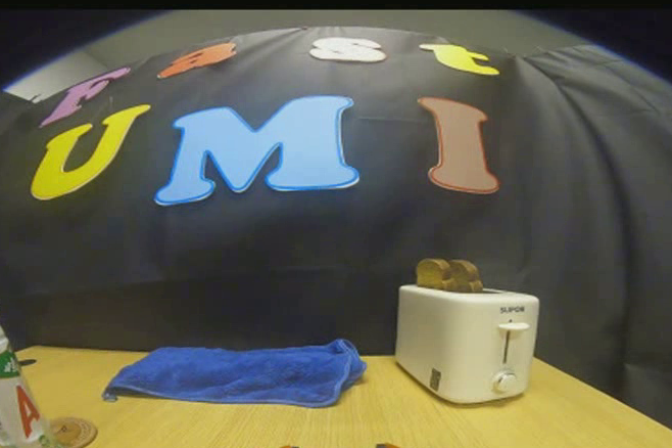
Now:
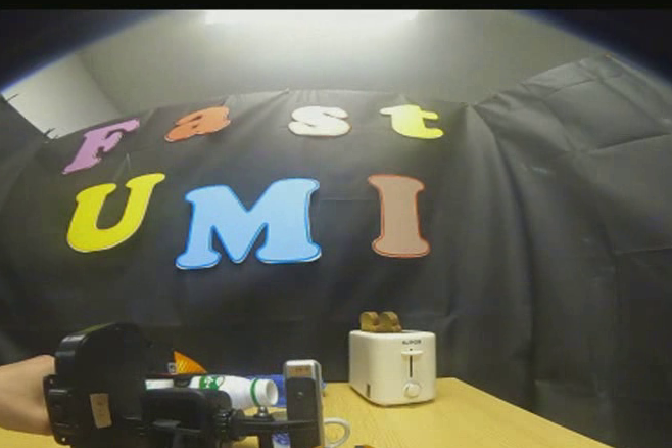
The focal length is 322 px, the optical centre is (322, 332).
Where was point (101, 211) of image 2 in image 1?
[71, 152]
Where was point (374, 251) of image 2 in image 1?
[430, 181]
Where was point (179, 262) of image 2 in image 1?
[159, 197]
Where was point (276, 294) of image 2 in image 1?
[293, 233]
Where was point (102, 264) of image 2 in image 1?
[70, 212]
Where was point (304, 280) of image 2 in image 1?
[334, 216]
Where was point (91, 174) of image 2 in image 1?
[68, 122]
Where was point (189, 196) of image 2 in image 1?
[178, 123]
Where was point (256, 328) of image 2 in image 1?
[267, 283]
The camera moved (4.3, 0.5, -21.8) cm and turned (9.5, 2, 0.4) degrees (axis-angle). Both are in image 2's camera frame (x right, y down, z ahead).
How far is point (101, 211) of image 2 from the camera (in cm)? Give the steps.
In image 1: (71, 152)
Lens distortion: too large to triangulate
Depth ~ 72.8 cm
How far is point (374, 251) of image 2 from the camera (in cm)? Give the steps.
In image 1: (430, 181)
Lens distortion: too large to triangulate
Depth ~ 76.0 cm
